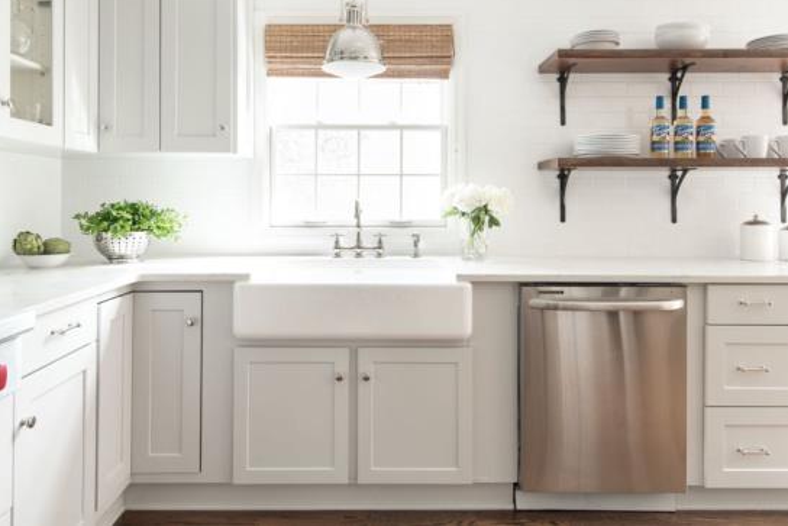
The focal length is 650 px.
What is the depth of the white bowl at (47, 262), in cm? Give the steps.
Opposite edges: (17, 257), (70, 255)
Actual size ≈ 21.1 cm
Size in pixels = √((70 − 17)² + (257 − 255)²) = 53 px
Distance = focal length × actual size / size in pixels = 650 × 21.1 / 53 = 258.8 cm
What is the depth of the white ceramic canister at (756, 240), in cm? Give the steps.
Opposite edges: (758, 213), (758, 261)
Actual size ≈ 21.9 cm
Size in pixels = 261 − 213 = 48 px
Distance = focal length × actual size / size in pixels = 650 × 21.9 / 48 = 296.6 cm
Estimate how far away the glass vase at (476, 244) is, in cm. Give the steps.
Opposite edges: (472, 226), (472, 260)
Actual size ≈ 15.5 cm
Size in pixels = 260 − 226 = 34 px
Distance = focal length × actual size / size in pixels = 650 × 15.5 / 34 = 296.3 cm
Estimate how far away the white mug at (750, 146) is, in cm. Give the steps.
Opposite edges: (736, 144), (768, 144)
Actual size ≈ 14.3 cm
Size in pixels = 768 − 736 = 32 px
Distance = focal length × actual size / size in pixels = 650 × 14.3 / 32 = 290.5 cm
